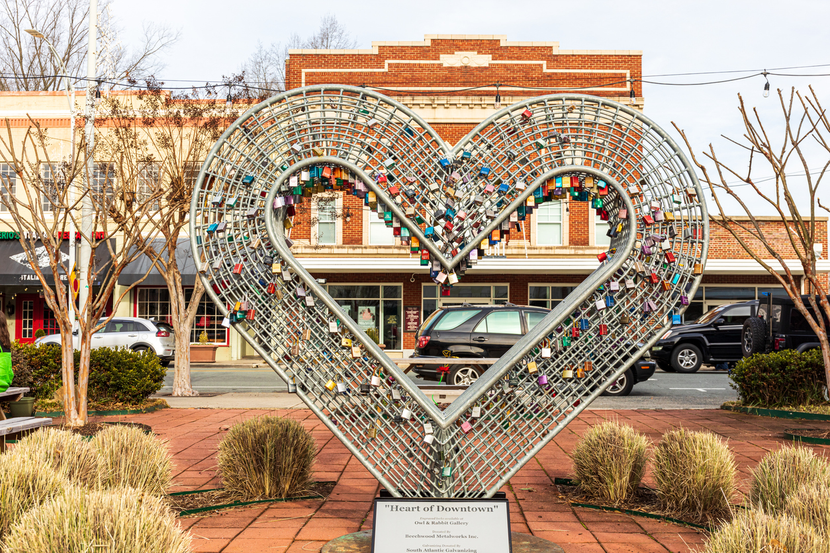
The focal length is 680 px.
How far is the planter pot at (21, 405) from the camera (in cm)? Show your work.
Opposite edges: (9, 405), (33, 405)
Actual size ≈ 24.7 cm
Size in pixels = 33 − 9 = 24 px
Depth = focal length × actual size ÷ size in pixels = 680 × 24.7 ÷ 24 = 699.8 cm
